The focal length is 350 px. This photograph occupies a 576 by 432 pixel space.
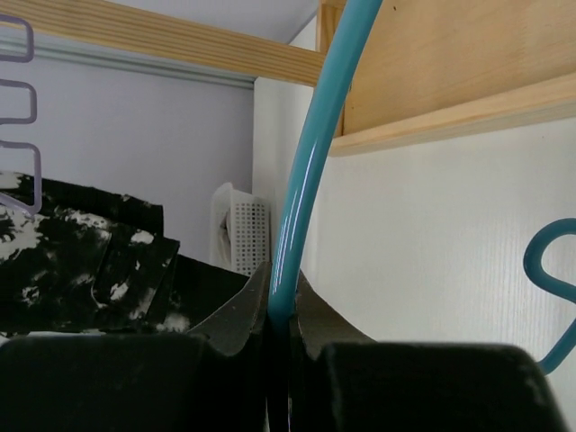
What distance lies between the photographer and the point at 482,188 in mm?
325

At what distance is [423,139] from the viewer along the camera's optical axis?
1.216 ft

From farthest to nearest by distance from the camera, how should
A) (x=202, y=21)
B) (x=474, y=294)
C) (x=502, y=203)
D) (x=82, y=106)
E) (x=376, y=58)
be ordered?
(x=82, y=106) > (x=202, y=21) > (x=376, y=58) > (x=474, y=294) > (x=502, y=203)

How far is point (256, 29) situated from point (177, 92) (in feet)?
1.13

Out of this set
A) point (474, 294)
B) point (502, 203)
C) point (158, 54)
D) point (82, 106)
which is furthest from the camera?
point (82, 106)

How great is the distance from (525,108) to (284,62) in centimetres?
32.8

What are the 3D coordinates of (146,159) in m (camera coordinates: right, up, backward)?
(-0.392, 0.164, -0.973)

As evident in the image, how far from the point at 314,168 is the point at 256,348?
41 millimetres

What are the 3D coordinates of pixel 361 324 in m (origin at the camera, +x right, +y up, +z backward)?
(0.105, -0.150, -0.502)

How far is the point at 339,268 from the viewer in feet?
1.83

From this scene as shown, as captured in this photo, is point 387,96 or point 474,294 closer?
point 474,294

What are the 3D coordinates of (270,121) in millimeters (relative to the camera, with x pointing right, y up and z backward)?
(-43, 238, -865)

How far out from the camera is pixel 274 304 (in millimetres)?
94

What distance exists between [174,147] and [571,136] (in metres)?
0.93

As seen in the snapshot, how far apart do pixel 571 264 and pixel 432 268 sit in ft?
0.45

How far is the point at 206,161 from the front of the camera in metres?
1.04

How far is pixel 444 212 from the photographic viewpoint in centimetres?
36.7

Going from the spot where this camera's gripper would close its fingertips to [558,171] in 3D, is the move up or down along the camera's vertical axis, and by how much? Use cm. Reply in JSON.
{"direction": "up", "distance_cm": 5.6}

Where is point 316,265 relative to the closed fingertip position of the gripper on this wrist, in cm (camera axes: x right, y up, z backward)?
(5.5, -6.4, -48.3)

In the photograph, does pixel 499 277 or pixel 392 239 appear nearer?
pixel 499 277

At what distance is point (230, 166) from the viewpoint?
41.98 inches

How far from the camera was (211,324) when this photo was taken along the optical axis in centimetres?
8.3

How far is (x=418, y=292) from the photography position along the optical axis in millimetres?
398

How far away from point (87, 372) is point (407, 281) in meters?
0.42

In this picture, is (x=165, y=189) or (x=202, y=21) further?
(x=165, y=189)

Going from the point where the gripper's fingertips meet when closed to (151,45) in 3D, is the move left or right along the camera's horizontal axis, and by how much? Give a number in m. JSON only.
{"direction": "left", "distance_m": 0.160}

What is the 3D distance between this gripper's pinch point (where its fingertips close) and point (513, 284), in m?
0.25
